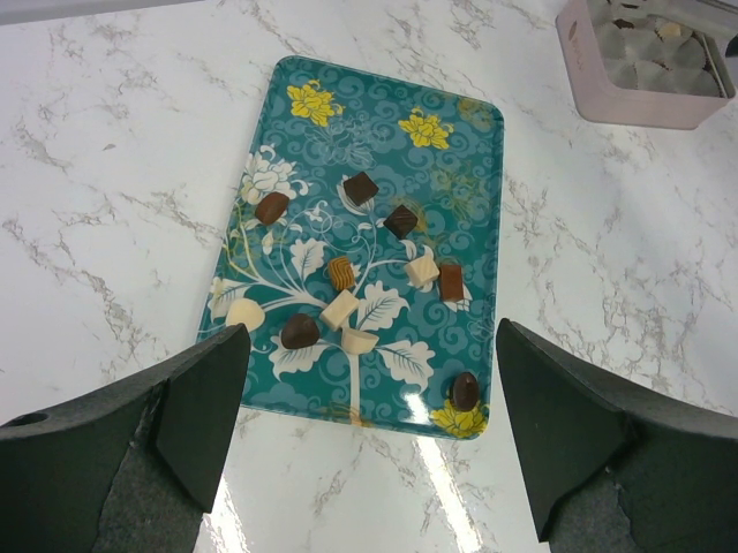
measured depth of the teal flowered tray: 493 mm
estimated width of the teal flowered tray: 268 mm
